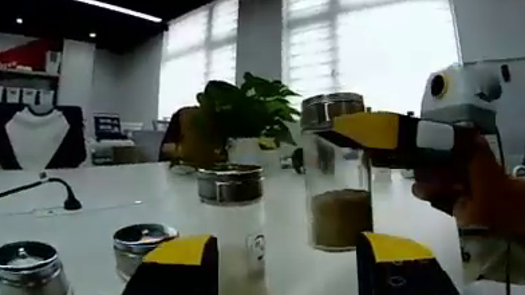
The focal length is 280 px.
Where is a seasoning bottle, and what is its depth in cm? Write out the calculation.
Location: (336, 169)
Endpoints: (306, 174), (368, 169)
Span in the image = √((368 - 306)² + (174 - 169)²) = 62 px
Actual span ≈ 4.9 cm
Distance = focal length · actual span / span in the image = 280 · 4.9 / 62 = 22.1 cm
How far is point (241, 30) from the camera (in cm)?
323.1
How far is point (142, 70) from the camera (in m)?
4.412
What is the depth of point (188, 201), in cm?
56.0
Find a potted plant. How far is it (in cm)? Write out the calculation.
Location: (249, 115)
Endpoints: (200, 110), (287, 125)
Span in the image = √((287 - 200)² + (125 - 110)²) = 88 px
Actual span ≈ 33.1 cm
Distance = focal length · actual span / span in the image = 280 · 33.1 / 88 = 105.3 cm
